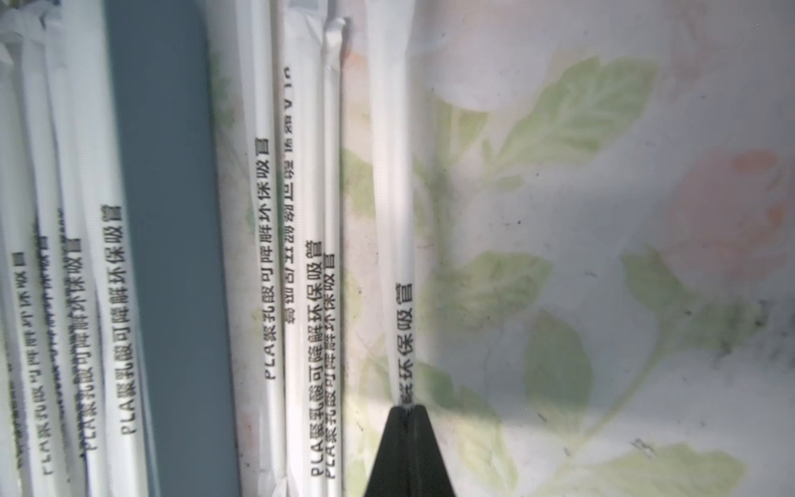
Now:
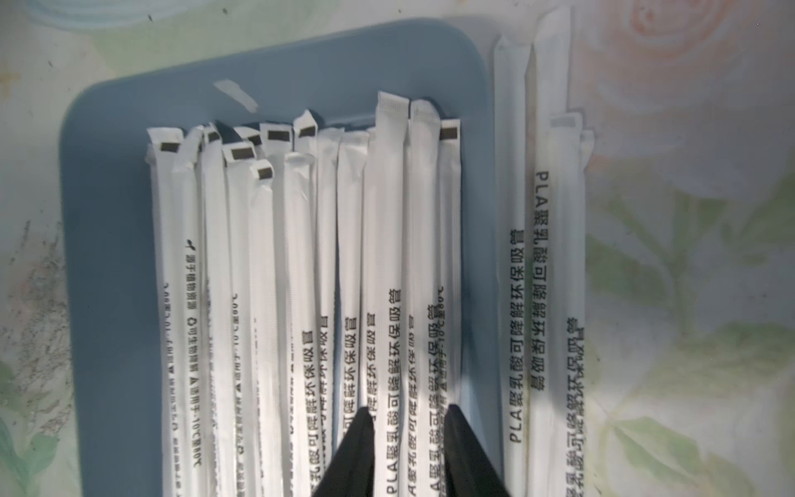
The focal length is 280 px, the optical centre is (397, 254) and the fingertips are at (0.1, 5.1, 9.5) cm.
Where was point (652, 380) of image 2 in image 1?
[410, 314]
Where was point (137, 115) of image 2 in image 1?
out of view
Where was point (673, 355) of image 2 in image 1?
[431, 286]
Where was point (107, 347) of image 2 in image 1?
out of view
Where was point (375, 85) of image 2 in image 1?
out of view
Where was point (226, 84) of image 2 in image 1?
out of view
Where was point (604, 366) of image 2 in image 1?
[366, 299]
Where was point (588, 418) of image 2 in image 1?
[350, 354]
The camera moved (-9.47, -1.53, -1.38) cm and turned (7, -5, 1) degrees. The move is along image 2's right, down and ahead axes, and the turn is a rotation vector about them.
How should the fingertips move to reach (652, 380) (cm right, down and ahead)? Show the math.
Match in image 1: (410, 314)
Lens distortion: small
Without the rotation = (410, 314) rotated by (-7, 5, -1) degrees = (437, 351)
Disparity in x = 437 - 652 = -215 px
Pixels from centre = 437 - 397 = 40 px
Depth = (focal length × move right - pixels from centre × move ahead) / disparity = (280 × (-9.47) - 40 × (-1.38)) / (-215) = (-2651.6 - (-55.2)) / (-215) = -2596.4 / (-215) = 12.1 cm
Right of the camera ≈ 11.1 cm
Down from the camera ≈ 5.0 cm
From the fingertips = (right, down, depth) - fingertips = (11.1, 5.0, 12.1) - (0.1, 5.1, 9.5) = (11.0, -0.1, 2.6) cm
Between the fingers? no
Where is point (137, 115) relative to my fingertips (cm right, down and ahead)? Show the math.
Match in image 1: out of view, so can't triangulate
Depth by eye ≈ 13.5 cm
Right of the camera ≈ -12.6 cm
Down from the camera ≈ -6.3 cm
From the fingertips = (right, down, depth) - fingertips = (-12.6, -6.3, 13.5) - (0.1, 5.1, 9.5) = (-12.7, -11.4, 4.0) cm
Between the fingers? no
